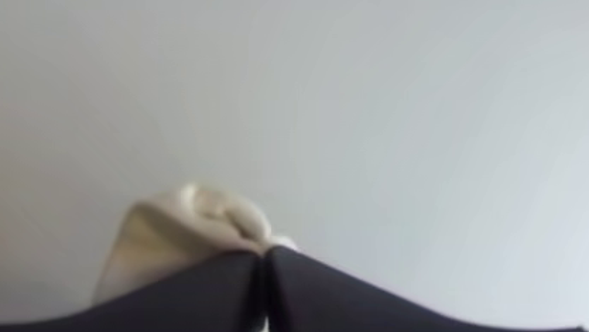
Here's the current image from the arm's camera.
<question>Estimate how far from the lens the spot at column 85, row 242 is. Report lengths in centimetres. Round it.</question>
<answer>59cm</answer>
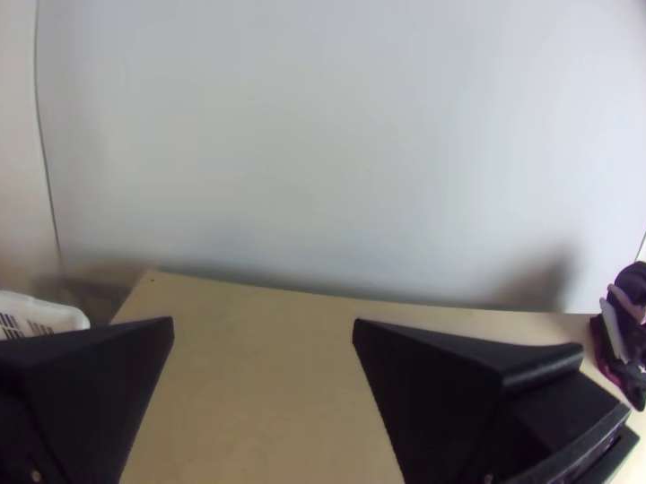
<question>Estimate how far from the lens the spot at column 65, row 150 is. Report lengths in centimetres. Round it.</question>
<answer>47cm</answer>
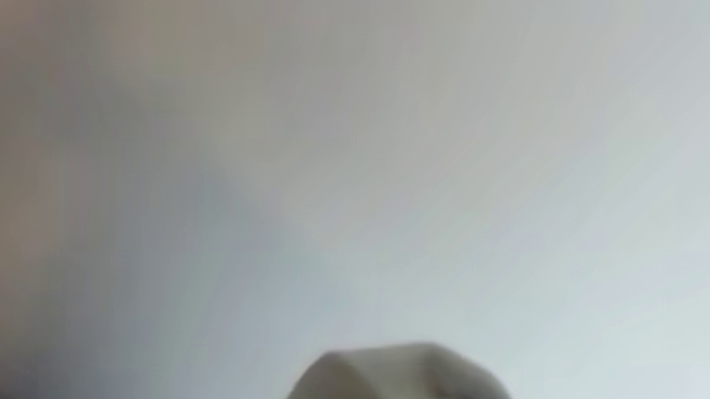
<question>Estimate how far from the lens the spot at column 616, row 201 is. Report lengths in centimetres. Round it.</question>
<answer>48cm</answer>
